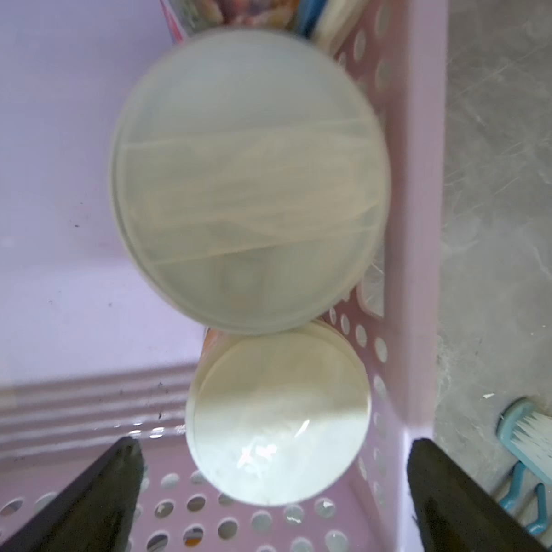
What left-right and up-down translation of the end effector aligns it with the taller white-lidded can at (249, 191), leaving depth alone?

Move 0.6 cm to the left and 7.0 cm up to align with the taller white-lidded can at (249, 191).

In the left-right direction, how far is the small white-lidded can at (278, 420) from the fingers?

Looks like 0.2 cm to the right.

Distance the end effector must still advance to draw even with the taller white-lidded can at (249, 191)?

1.9 cm in the pointing direction.

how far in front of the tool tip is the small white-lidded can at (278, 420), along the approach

1.3 cm along the approach axis.

